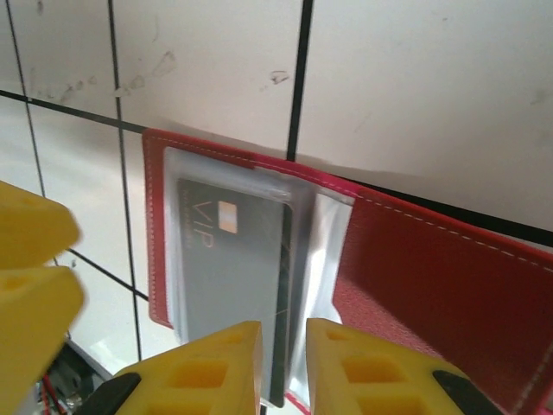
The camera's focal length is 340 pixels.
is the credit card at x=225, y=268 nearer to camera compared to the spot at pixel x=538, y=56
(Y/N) N
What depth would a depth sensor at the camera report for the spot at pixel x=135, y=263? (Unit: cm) 19.8
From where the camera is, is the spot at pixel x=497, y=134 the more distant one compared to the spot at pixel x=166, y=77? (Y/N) N
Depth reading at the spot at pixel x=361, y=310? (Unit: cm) 11.1
